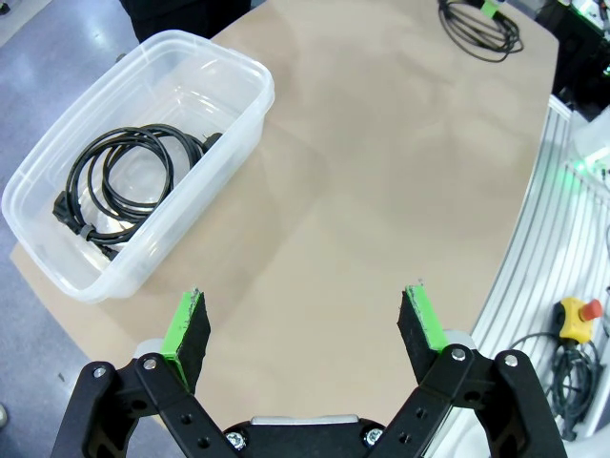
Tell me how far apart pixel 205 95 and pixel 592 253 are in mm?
886

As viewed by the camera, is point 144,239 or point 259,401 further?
point 259,401

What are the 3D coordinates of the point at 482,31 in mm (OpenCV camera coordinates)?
(404, -459, 614)

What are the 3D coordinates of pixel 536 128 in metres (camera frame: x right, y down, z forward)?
(0.439, -0.201, 0.531)

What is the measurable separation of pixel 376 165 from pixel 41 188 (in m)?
0.458

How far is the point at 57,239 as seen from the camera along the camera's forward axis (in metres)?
0.367

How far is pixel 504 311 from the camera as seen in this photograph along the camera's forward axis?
0.565 m

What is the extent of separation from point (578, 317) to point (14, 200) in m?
0.922

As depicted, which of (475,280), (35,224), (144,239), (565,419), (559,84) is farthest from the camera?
(559,84)

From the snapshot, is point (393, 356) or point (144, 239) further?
point (393, 356)

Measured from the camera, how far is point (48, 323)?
46.67 inches

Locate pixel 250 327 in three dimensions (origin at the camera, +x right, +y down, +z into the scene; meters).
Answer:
(-0.063, 0.108, 0.390)

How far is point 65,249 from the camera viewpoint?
36.1 centimetres

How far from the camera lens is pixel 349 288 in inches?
16.26

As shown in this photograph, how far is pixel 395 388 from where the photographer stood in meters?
0.376

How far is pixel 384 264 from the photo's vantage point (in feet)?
1.398

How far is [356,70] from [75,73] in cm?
198.3

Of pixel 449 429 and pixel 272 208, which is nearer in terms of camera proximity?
pixel 272 208

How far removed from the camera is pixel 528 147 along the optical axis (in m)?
0.512

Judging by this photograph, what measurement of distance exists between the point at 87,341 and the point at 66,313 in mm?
51

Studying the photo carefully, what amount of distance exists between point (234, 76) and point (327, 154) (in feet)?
0.540

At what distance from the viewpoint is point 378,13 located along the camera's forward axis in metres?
0.595

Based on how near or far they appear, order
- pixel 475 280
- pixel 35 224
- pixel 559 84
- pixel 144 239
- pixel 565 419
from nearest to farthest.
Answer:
1. pixel 144 239
2. pixel 35 224
3. pixel 475 280
4. pixel 565 419
5. pixel 559 84
